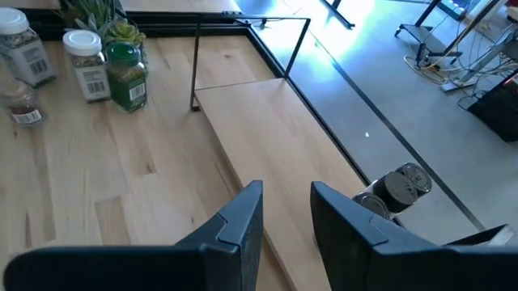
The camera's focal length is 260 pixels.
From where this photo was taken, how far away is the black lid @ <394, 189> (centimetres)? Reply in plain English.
The black lid @ <394, 189> appears at a camera distance of 29.8cm.
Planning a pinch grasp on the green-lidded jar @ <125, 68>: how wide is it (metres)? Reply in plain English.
The estimated width of the green-lidded jar @ <125, 68> is 0.053m.
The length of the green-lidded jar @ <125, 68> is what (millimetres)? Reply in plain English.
The estimate for the length of the green-lidded jar @ <125, 68> is 111mm.
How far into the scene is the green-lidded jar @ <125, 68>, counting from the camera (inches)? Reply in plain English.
The distance between the lens and the green-lidded jar @ <125, 68> is 15.0in.
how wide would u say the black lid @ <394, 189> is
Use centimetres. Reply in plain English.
The width of the black lid @ <394, 189> is 4.1cm.
